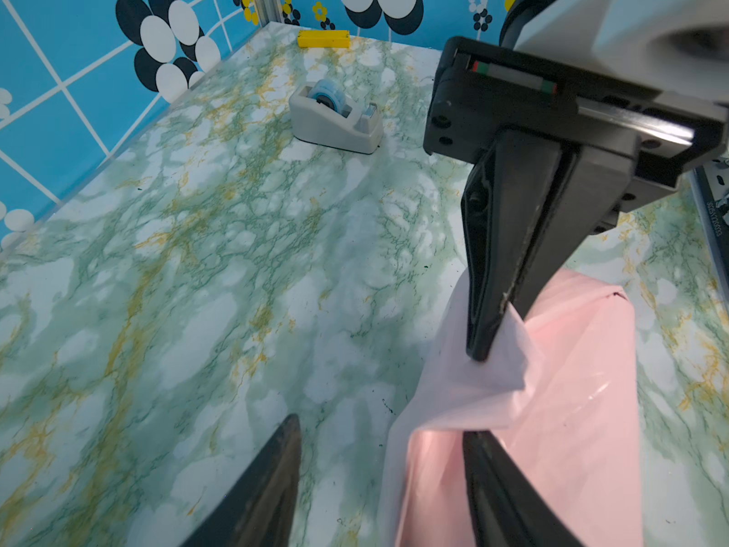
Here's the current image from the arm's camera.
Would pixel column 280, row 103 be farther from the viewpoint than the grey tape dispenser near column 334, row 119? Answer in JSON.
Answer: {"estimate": true}
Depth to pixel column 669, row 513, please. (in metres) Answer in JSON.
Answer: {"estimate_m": 0.213}
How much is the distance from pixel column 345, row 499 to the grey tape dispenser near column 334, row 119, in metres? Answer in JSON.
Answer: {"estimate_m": 0.362}
